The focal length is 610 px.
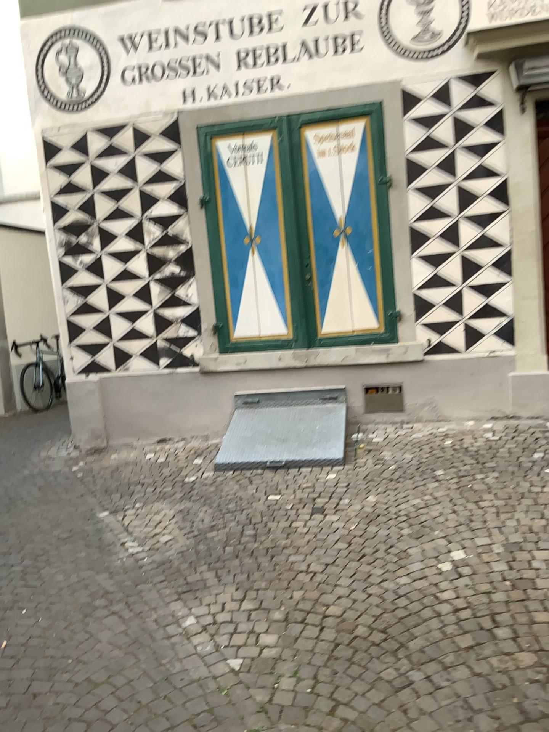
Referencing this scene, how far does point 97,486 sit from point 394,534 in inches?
92.0

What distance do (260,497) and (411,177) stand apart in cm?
282

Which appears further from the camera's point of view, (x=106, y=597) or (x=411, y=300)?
(x=411, y=300)

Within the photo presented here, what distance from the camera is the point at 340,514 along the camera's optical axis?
142 inches

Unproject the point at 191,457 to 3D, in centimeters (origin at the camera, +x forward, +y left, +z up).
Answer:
(500, 69, -76)

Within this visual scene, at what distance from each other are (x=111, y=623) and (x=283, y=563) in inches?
34.7

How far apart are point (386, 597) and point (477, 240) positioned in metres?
3.16

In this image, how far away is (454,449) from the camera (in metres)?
4.34

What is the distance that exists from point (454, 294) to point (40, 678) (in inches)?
153

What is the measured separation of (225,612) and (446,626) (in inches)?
37.8

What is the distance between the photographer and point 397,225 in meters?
4.93

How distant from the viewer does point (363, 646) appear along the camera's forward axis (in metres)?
2.41

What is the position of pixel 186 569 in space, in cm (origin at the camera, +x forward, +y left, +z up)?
(319, 47, -107)

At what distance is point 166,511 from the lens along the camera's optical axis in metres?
3.97

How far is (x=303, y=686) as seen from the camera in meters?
2.23

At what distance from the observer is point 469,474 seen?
3865 millimetres

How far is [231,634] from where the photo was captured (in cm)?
259

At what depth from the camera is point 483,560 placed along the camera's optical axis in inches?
113

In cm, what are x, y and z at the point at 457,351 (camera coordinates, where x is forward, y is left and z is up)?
(495, -147, 10)
